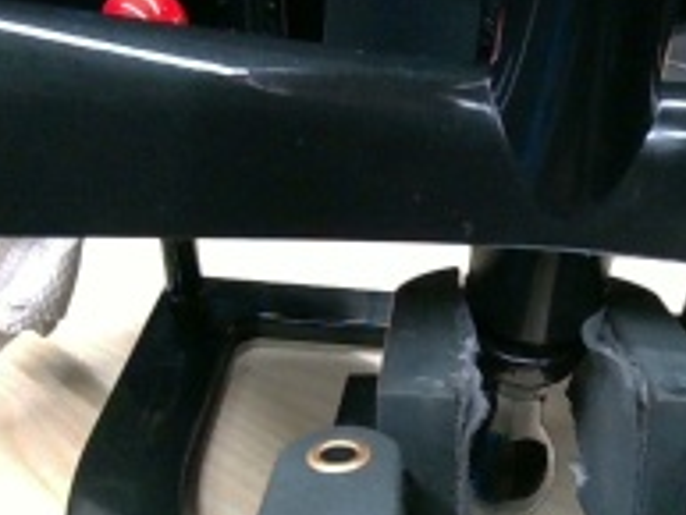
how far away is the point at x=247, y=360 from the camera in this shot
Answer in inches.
14.2 in.
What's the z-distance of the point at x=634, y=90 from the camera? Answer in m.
0.071 m.
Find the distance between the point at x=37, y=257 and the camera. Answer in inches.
11.8 in.
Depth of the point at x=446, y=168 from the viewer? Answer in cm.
7.8 cm.
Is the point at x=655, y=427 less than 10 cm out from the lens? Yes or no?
Yes.
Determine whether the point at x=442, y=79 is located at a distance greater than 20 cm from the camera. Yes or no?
No.
